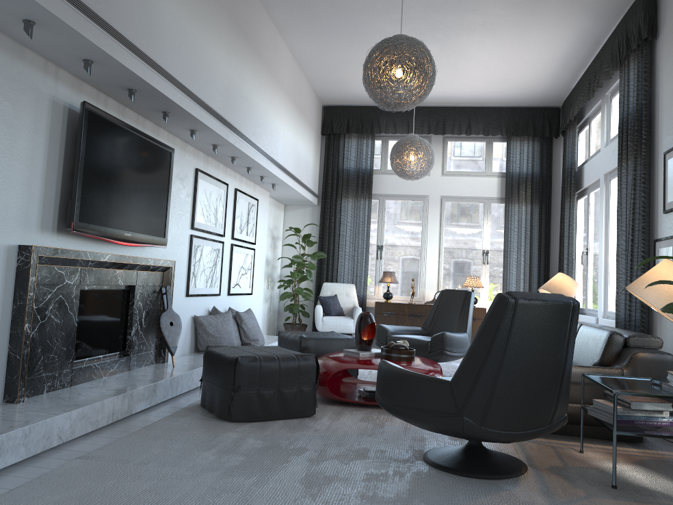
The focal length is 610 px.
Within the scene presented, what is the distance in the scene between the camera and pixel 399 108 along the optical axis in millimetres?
4108

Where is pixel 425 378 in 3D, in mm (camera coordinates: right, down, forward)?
(391, 553, 2680)

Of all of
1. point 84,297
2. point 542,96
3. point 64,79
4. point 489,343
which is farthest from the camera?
point 542,96

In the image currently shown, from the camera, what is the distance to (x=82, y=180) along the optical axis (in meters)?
3.30

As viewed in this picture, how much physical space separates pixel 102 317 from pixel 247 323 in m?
2.15

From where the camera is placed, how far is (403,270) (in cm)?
831

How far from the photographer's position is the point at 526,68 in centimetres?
668

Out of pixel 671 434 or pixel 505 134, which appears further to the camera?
pixel 505 134

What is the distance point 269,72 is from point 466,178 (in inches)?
137

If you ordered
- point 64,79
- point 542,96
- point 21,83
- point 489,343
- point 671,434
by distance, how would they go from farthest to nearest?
point 542,96 → point 64,79 → point 21,83 → point 671,434 → point 489,343

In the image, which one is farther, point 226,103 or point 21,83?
point 226,103

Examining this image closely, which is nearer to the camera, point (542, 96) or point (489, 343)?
point (489, 343)

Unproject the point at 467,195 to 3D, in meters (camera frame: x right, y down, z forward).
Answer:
(1.78, -0.78, 8.21)

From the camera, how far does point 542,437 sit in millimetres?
3449

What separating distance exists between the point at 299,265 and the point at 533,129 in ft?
11.7

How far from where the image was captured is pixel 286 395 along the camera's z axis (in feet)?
11.7

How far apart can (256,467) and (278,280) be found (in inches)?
217

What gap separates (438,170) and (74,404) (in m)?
6.23

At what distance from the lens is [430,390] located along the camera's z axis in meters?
2.64

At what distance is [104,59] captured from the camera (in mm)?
3074

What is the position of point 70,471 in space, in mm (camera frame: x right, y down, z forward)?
(-1071, 878, 2468)

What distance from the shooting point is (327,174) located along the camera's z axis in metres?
8.44

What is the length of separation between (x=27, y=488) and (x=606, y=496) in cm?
225
